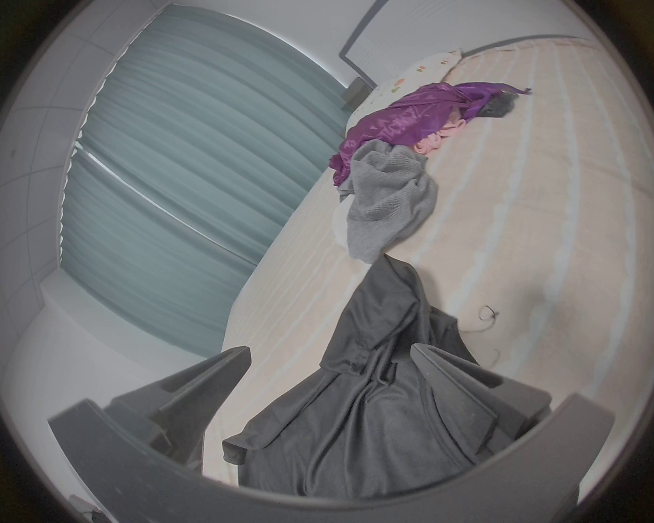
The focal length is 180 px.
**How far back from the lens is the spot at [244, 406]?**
Approx. 0.360 metres.

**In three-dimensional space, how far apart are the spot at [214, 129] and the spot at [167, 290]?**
Approx. 1.529 metres.

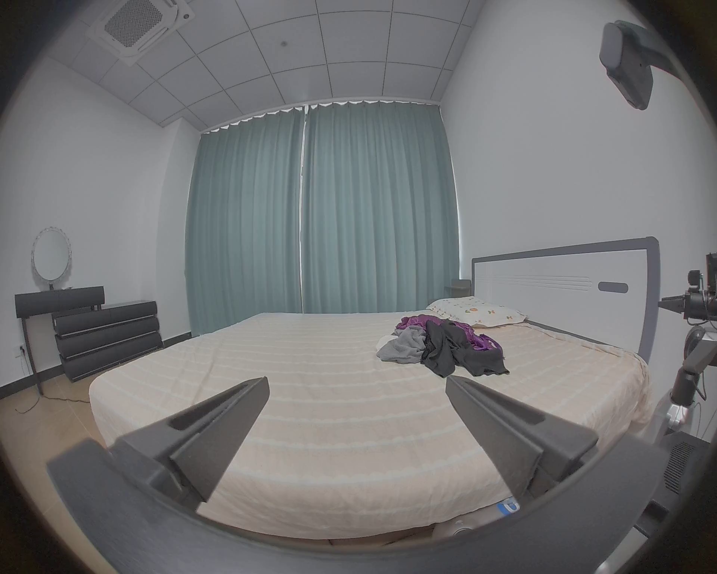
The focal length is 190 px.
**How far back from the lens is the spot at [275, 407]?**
Approx. 0.424 metres.

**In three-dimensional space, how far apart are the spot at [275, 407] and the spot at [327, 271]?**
Approx. 1.598 metres.

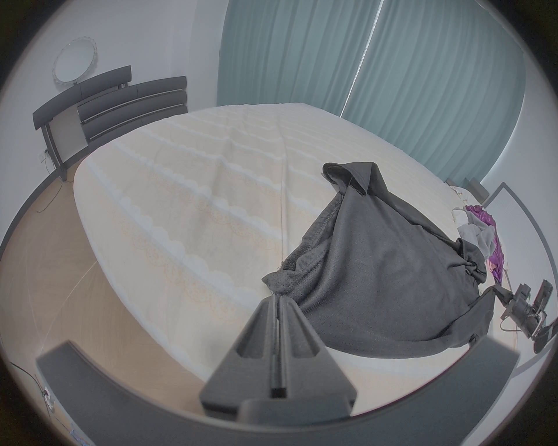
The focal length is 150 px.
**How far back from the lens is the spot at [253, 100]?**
Approx. 1.481 metres.

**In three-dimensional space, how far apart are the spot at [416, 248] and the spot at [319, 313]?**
Approx. 0.204 metres.

